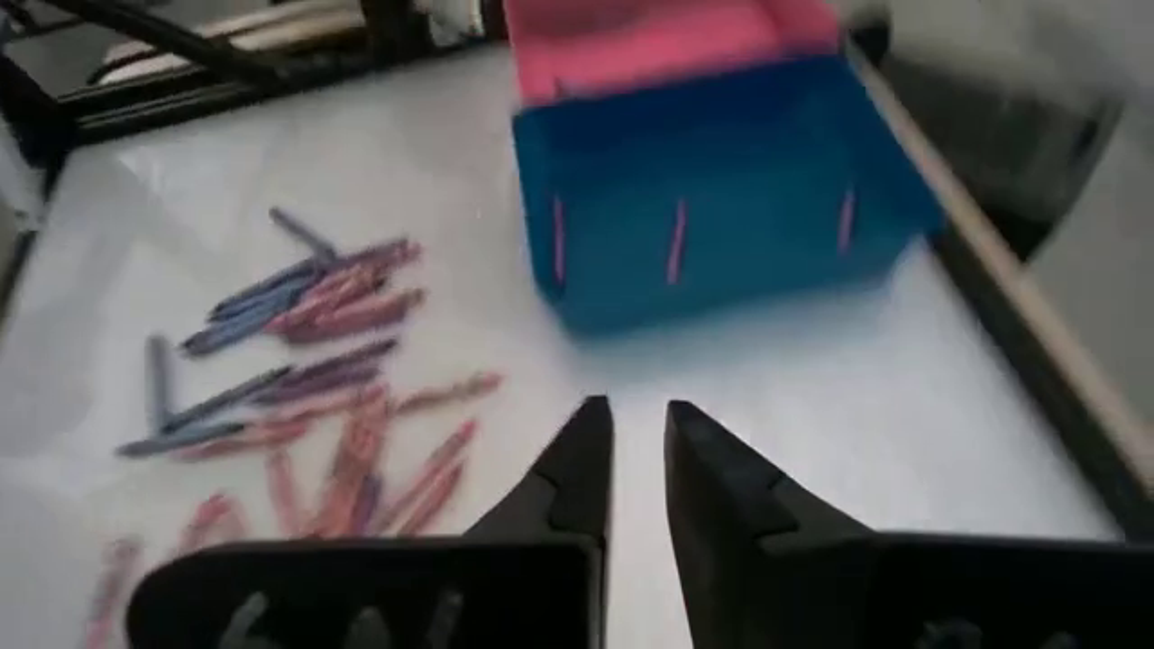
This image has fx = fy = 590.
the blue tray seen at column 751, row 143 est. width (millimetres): 269
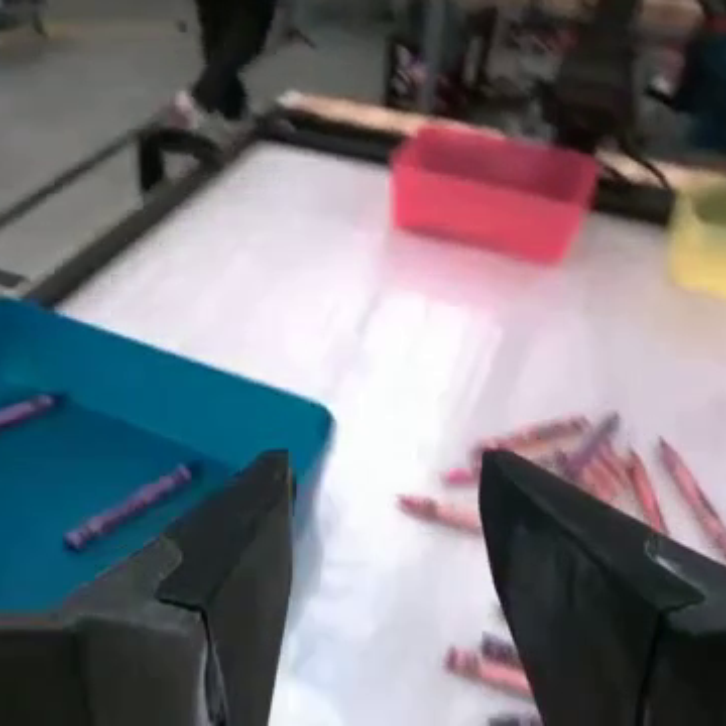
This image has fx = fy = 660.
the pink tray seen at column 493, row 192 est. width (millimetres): 192
